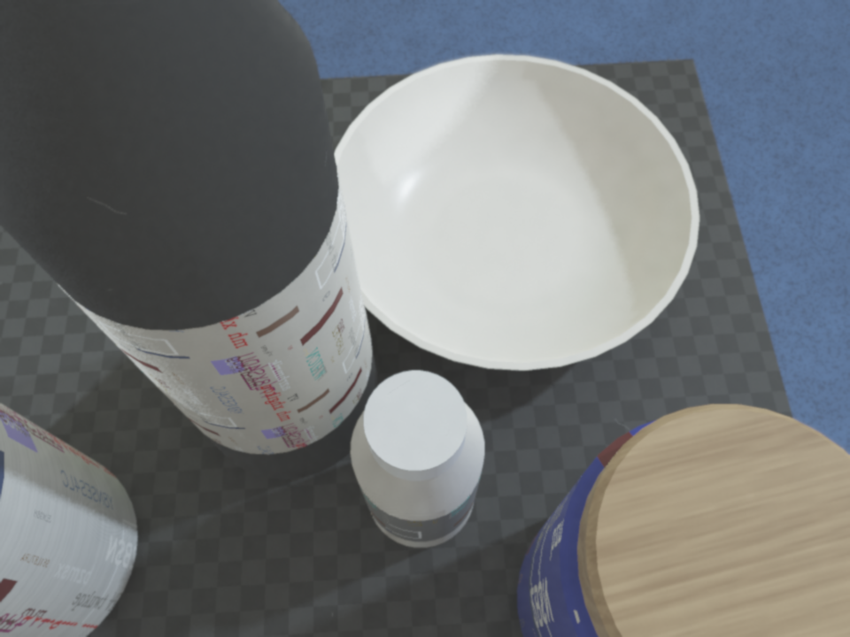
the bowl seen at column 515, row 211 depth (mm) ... 359
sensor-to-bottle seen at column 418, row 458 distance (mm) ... 212
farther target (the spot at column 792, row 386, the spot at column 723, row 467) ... spot at column 792, row 386
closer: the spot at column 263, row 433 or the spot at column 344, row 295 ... spot at column 344, row 295
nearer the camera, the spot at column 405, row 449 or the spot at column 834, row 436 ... spot at column 405, row 449
